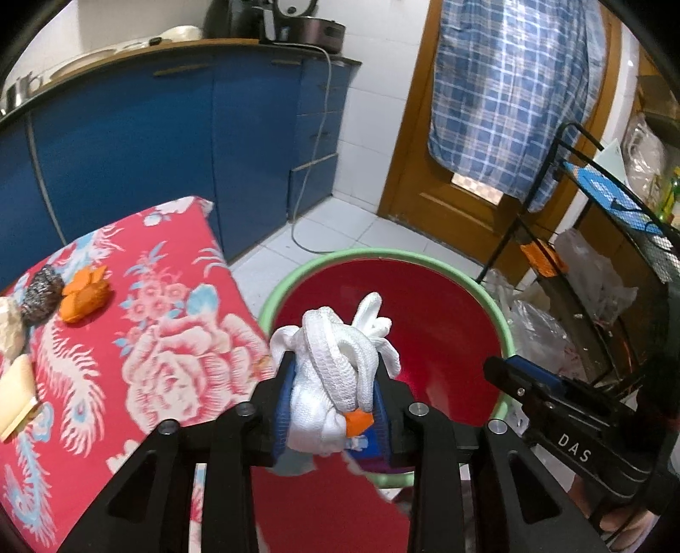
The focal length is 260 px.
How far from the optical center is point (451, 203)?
1.135m

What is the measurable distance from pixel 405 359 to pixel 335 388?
0.348m

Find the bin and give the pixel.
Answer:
(489,294)

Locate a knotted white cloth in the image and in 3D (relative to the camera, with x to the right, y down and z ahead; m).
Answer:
(336, 374), at (0.001, 0.034, 0.101)

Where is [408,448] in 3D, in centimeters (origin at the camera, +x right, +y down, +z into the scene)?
(2.1, 4.5, 6.3)

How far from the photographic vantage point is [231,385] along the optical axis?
0.494ft

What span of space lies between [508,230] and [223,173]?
0.791m

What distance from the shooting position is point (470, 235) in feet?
3.856

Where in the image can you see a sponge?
[17,396]

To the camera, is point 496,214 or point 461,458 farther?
point 496,214

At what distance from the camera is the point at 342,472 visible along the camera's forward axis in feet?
0.410

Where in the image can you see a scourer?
(43, 292)

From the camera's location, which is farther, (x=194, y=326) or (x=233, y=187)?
(x=233, y=187)

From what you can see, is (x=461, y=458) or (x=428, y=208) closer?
(x=461, y=458)

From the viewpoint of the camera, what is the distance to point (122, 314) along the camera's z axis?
0.547ft

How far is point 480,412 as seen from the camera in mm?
214

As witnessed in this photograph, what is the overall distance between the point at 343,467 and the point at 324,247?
1.048m

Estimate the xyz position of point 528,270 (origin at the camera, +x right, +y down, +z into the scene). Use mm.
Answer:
(1014, -102, 1095)

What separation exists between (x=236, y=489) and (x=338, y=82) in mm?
1276

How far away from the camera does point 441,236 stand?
49.95 inches

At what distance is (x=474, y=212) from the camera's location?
1.096 m

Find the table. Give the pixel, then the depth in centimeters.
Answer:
(179,353), 15.7 centimeters
